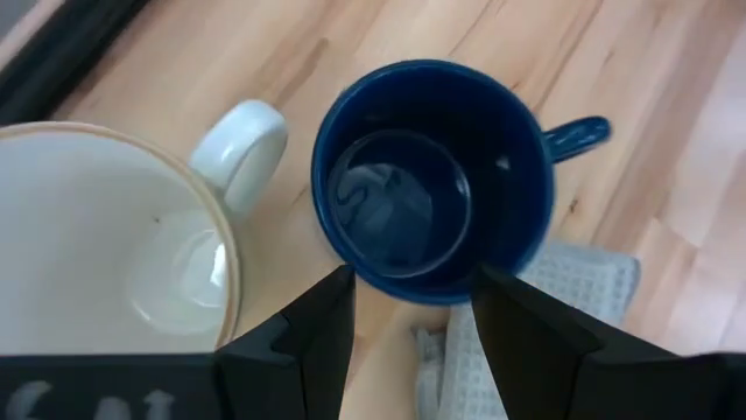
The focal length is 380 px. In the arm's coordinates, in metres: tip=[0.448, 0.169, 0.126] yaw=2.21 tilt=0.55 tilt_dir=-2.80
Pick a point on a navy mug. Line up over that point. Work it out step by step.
Navy mug: pixel (431, 175)
Going straight down, the gripper lands at: (386, 279)
Gap right in the picture: about 0.037 m
Gap up in the picture: about 0.058 m
Picture right, in the arm's axes = (cos(yaw), sin(yaw)) = (cos(2.21), sin(2.21)) = (-0.597, 0.803)
Picture up, in the arm's axes = (-sin(yaw), cos(yaw)) = (-0.803, -0.597)
Move = gap right * picture right + gap up * picture up = 0.037 * (-0.597, 0.803) + 0.058 * (-0.803, -0.597) = (-0.069, -0.005) m
Goal = tip + move = (0.448, 0.169) + (-0.069, -0.005) = (0.379, 0.164) m
Distance to move = sqrt((-0.069)^2 + (-0.005)^2) = 0.069 m
Lined up to begin with (within 0.02 m)? 0.069 >= 0.02, so no
